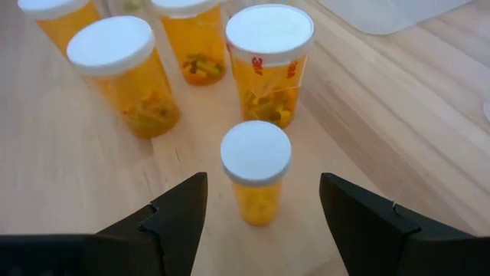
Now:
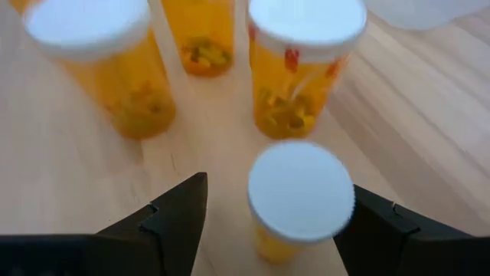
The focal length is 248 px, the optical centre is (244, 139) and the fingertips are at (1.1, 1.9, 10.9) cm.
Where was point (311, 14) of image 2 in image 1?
[271, 30]
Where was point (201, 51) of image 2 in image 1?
[198, 65]
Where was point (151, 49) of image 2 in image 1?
[157, 66]
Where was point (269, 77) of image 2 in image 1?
[246, 81]
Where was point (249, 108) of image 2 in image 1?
[238, 108]
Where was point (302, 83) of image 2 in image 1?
[271, 84]
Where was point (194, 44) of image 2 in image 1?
[191, 59]
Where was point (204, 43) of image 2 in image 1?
[200, 58]
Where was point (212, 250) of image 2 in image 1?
[211, 223]
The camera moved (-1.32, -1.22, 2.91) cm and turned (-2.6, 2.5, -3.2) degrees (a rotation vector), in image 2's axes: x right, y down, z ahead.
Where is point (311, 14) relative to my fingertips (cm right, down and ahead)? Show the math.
In image 1: (271, 30)
Lens distortion: small
With the camera's turn undone = (271, 30) rotated by (2.6, -2.5, 3.2) degrees = (267, 18)
Parallax in x = 267 - 311 = -44 px
Pixels from centre = 267 - 244 = 23 px
Depth = (focal length * move right - pixels from centre * move ahead) / parallax = (248 * (-1.32) - 23 * 2.91) / (-44) = (-327.36 - 66.93) / (-44) = -394.29 / (-44) = 9.0 cm
Right of the camera = (x - centre x) * depth / focal length = (311 - 244) * 9.0 / 248 = 2.4 cm
Down from the camera = (y - centre y) * depth / focal length = (14 - 139) * 9.0 / 248 = -4.5 cm
Offset = (right, down, depth) - fingertips = (2.4, -4.5, 9.0) - (1.1, 1.9, 10.9) = (1.3, -6.4, -1.9) cm
Would the fingertips close on that exact spot? no
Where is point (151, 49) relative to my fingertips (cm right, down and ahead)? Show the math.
In image 1: (157, 66)
Lens distortion: small
With the camera's turn undone = (157, 66) rotated by (2.6, -2.5, 3.2) degrees = (148, 47)
Parallax in x = 148 - 151 = -3 px, too small to triangulate
Depth ≈ 11.0 cm
Right of the camera = (x - centre x) * depth / focal length = (151 - 244) * 11.0 / 248 = -4.1 cm
Down from the camera = (y - centre y) * depth / focal length = (49 - 139) * 11.0 / 248 = -4.0 cm
Offset = (right, down, depth) - fingertips = (-4.1, -4.0, 11.0) - (1.1, 1.9, 10.9) = (-5.2, -5.9, 0.1) cm
Would the fingertips close on that exact spot? no
